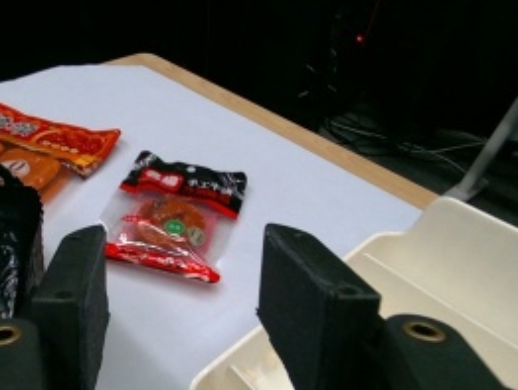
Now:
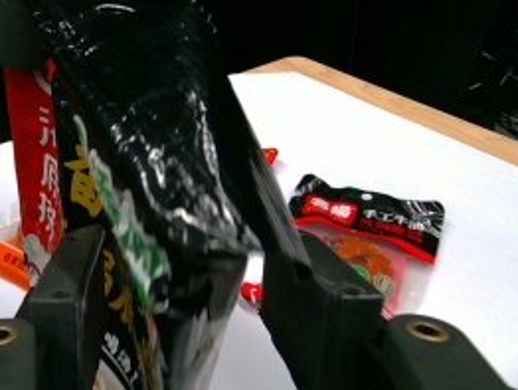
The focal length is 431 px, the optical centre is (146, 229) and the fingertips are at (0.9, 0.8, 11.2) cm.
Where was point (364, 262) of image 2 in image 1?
[182, 218]
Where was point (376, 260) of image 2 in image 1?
[192, 216]
